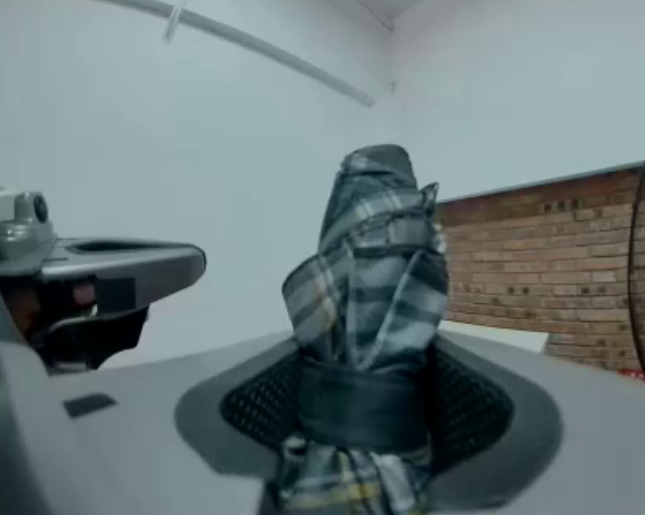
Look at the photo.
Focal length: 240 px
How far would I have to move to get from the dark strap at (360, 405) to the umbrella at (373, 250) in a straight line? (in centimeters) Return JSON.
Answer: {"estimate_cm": 5.7}
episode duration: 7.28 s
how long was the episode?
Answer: The episode lasted 7.28 s.
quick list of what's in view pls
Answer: There's a folded plaid umbrella, grey gripper parts, a grey device on the left, white walls, a brick section and a dark cable.
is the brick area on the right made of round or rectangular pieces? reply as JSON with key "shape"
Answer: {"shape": "rectangular"}
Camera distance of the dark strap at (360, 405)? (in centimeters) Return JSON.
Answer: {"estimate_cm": 8.5}
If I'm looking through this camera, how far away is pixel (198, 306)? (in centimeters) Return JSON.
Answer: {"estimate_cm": 96.6}
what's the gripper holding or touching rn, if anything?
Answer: It looks to be holding a folded plaid umbrella.
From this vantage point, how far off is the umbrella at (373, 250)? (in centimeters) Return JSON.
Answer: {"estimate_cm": 8.5}
